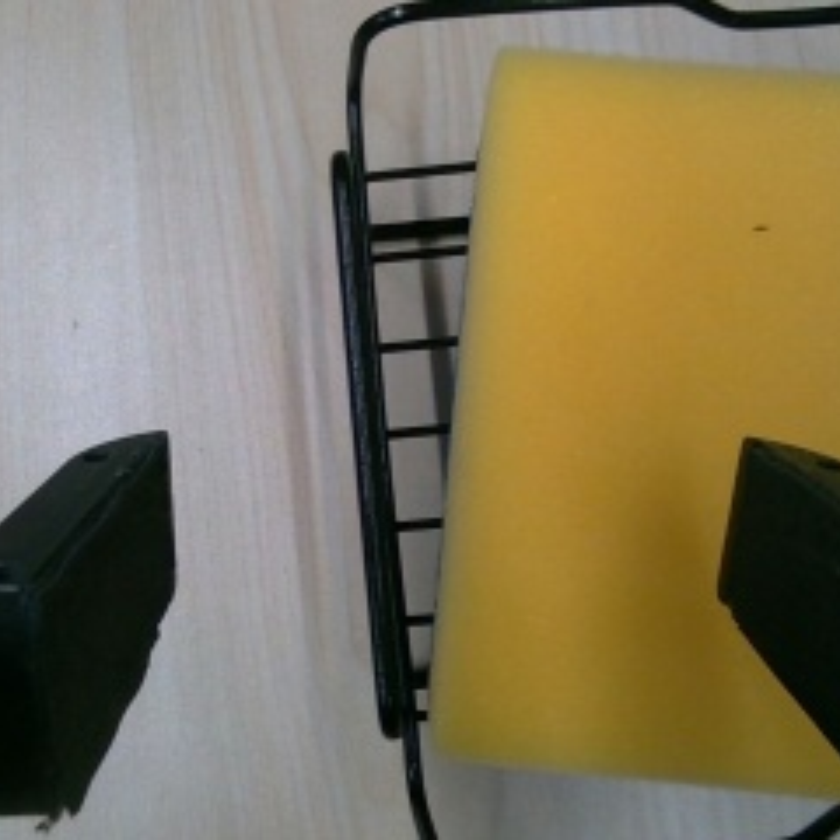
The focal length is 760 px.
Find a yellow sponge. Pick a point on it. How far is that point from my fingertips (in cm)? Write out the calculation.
Where the fingertips would meet: pixel (433, 464), depth: about 11.2 cm
Yellow sponge: pixel (698, 313), depth: about 11.4 cm
Ahead = object depth - fingertip depth = 11.4 - 11.2 = 0.2 cm
Right of the fingertips: about 4.0 cm
Down from the fingertips: about -2.2 cm
Total distance = sqrt(ahead^2 + right^2 + down^2) = sqrt(0.2^2 + 4.0^2 + (-2.2)^2) = 4.6 cm
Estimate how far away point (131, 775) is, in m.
0.172
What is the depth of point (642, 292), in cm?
11.5
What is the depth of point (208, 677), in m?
0.175
